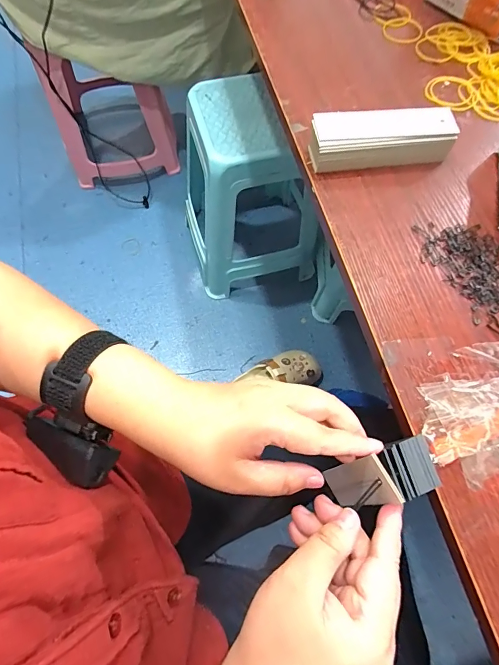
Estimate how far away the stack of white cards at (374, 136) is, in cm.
33.6
